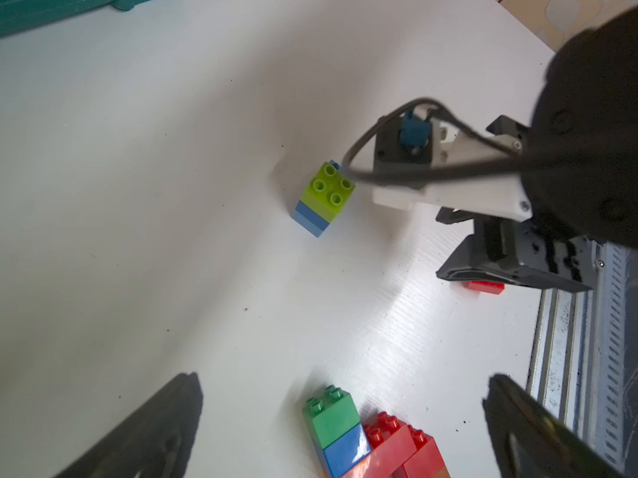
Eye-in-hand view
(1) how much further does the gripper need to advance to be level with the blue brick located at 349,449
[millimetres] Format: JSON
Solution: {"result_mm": 52}
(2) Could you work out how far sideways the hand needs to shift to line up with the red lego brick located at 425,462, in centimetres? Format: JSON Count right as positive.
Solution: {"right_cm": 6.1}
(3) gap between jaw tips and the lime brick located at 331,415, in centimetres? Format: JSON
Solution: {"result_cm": 13.3}
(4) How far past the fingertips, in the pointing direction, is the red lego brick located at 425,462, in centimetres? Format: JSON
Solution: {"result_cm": 5.7}
